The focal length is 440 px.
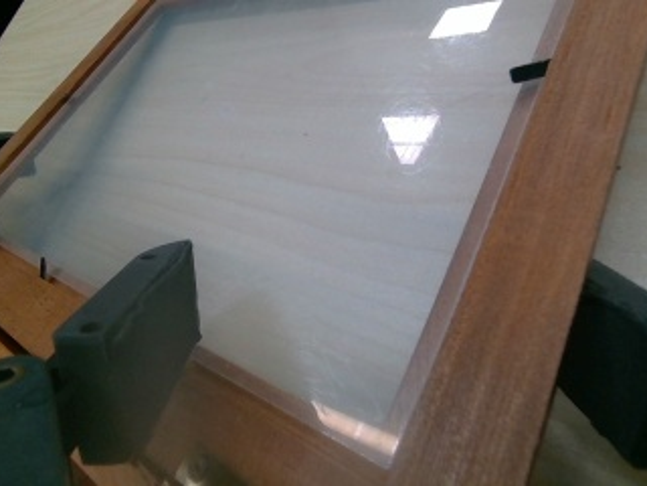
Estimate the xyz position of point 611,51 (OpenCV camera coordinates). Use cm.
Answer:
(5.4, -3.6, 8.2)

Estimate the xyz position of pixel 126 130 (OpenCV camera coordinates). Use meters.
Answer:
(-0.109, -0.062, 0.242)

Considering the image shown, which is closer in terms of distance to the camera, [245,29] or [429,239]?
[429,239]

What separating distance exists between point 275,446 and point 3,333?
0.091 meters

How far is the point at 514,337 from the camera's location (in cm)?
6.5

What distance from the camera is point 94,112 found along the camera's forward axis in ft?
0.886

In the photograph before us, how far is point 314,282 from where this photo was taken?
0.145 metres

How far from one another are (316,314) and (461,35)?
10.9cm

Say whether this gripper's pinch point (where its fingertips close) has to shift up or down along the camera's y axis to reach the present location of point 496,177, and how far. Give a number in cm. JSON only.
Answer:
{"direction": "up", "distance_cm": 2.2}

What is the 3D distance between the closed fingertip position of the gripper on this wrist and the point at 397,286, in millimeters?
24

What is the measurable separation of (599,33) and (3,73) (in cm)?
46.9

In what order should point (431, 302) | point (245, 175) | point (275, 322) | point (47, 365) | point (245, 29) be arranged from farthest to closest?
point (245, 29) > point (245, 175) > point (275, 322) > point (431, 302) > point (47, 365)

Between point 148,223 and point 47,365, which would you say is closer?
point 47,365

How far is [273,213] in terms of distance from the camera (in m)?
0.166

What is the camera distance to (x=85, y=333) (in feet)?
0.205

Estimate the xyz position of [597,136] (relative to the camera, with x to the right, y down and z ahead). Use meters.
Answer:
(0.047, -0.018, 0.075)

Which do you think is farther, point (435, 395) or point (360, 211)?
point (360, 211)

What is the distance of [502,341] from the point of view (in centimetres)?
6.6

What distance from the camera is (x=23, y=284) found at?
135 millimetres

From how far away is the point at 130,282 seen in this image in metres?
0.079

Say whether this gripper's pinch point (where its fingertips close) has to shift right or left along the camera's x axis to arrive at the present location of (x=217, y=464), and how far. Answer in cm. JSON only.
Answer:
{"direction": "left", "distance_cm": 2.8}

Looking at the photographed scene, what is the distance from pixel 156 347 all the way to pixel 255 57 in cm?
17.0

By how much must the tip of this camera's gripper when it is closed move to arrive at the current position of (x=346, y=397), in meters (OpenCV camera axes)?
(-0.003, 0.033, 0.001)

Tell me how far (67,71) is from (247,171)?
22.5 centimetres

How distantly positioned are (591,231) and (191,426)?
0.078 meters

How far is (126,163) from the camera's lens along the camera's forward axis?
0.754 ft

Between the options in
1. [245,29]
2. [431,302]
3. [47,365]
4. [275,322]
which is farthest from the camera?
[245,29]
